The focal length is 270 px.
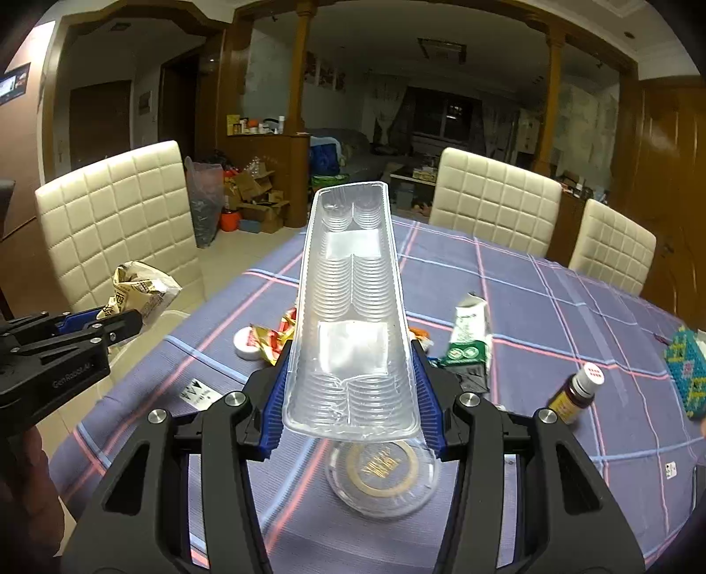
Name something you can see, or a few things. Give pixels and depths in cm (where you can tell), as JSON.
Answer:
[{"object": "purple checked tablecloth", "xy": [529, 282], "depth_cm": 46.3}, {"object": "long clear ribbed plastic tray", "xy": [351, 304]}]

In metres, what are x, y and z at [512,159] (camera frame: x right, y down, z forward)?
(2.817, -2.175, 3.821)

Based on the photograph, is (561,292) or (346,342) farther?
(561,292)

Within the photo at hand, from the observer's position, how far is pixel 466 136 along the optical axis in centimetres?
485.7

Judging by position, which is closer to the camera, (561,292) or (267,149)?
(561,292)

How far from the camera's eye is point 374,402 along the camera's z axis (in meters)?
0.105

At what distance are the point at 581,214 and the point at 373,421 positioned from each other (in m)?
2.274

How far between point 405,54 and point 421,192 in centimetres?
270.6

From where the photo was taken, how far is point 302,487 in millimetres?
158

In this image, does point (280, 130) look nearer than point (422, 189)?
Yes

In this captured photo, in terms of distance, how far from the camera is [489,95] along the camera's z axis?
4.100 m

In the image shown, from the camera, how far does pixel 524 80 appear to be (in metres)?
2.783

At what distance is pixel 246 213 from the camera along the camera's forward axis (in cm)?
232.6

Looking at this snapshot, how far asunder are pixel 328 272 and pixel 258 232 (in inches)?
94.24

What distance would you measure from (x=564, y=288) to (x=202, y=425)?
2.134 feet

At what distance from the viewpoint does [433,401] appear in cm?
7.6

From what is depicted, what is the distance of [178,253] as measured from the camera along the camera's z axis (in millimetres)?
591

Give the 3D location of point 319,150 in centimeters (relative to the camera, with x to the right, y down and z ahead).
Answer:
(-34.8, -138.7, 261.1)
